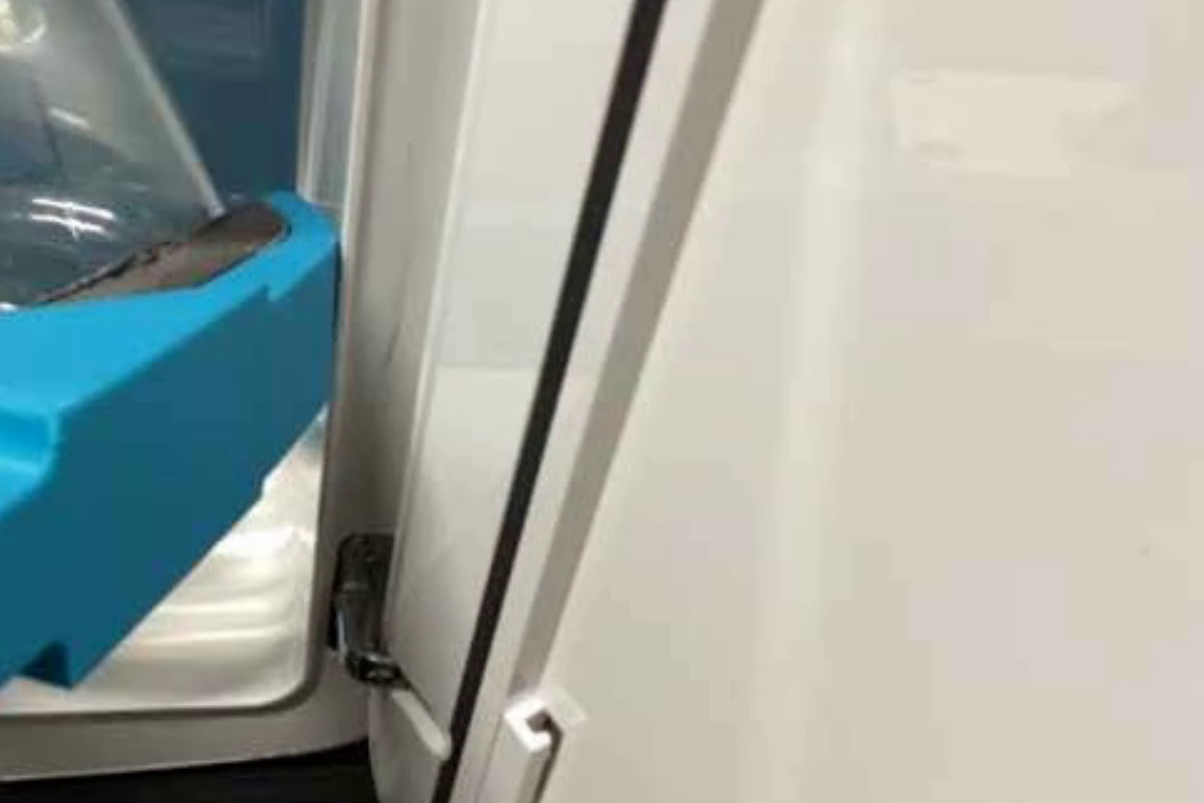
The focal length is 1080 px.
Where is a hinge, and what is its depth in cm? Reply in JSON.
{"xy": [362, 552], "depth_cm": 20.7}
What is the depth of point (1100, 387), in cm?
8.8
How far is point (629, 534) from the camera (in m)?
0.144
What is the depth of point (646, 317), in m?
0.127
